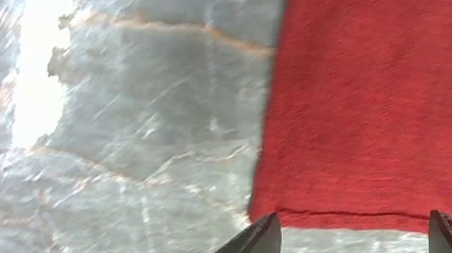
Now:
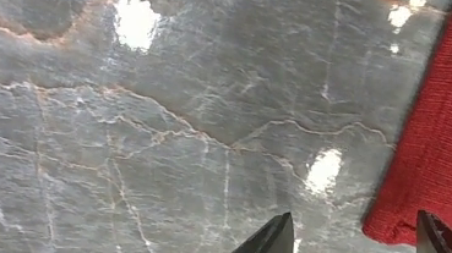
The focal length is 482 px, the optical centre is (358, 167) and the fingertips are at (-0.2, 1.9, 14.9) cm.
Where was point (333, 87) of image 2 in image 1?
[219, 121]
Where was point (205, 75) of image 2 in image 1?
[111, 127]
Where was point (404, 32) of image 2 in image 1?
[266, 69]
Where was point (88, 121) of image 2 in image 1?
[15, 181]
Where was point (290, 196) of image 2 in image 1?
[202, 215]
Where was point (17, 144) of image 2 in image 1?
out of view
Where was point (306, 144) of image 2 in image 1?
[207, 170]
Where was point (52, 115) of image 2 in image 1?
out of view
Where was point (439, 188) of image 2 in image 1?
[303, 173]
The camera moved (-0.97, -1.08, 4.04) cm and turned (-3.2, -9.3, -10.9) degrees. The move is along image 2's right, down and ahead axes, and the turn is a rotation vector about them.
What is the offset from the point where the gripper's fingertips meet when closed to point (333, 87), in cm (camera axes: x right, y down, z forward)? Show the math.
In image 1: (219, 121)
Lens distortion: small
Corrected for the turn = (219, 121) rotated by (3.2, 9.3, 10.9) degrees = (313, 78)
Shift in x = 313 − 333 = -20 px
Pixels from centre = 313 − 358 = -45 px
Depth = (focal length × move right − pixels from centre × move ahead) / shift = (482 × (-0.97) − (-45) × 4.04) / (-20) = (-467.54 − (-181.8)) / (-20) = -285.74 / (-20) = 14.3 cm
Right of the camera = (x − centre x) × depth / focal length = (333 − 358) × 14.3 / 482 = -0.7 cm
Down from the camera = (y − centre y) × depth / focal length = (87 − 167) × 14.3 / 482 = -2.4 cm
From the fingertips = (right, down, depth) − fingertips = (-0.7, -2.4, 14.3) − (-0.2, 1.9, 14.9) = (-0.5, -4.3, -0.6) cm
Would the fingertips close on that exact spot? no
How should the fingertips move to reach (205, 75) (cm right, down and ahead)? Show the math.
In image 1: (111, 127)
Lens distortion: small
Corrected for the turn = (111, 127) rotated by (3.2, 9.3, 10.9) degrees = (214, 67)
Shift in x = 214 − 205 = 9 px, too small to triangulate
Depth by eye ≈ 13.0 cm
Right of the camera = (x − centre x) × depth / focal length = (205 − 358) × 13.0 / 482 = -4.1 cm
Down from the camera = (y − centre y) × depth / focal length = (75 − 167) × 13.0 / 482 = -2.5 cm
From the fingertips = (right, down, depth) − fingertips = (-4.1, -2.5, 13.0) − (-0.2, 1.9, 14.9) = (-3.9, -4.4, -1.9) cm
Would the fingertips close on that exact spot? no
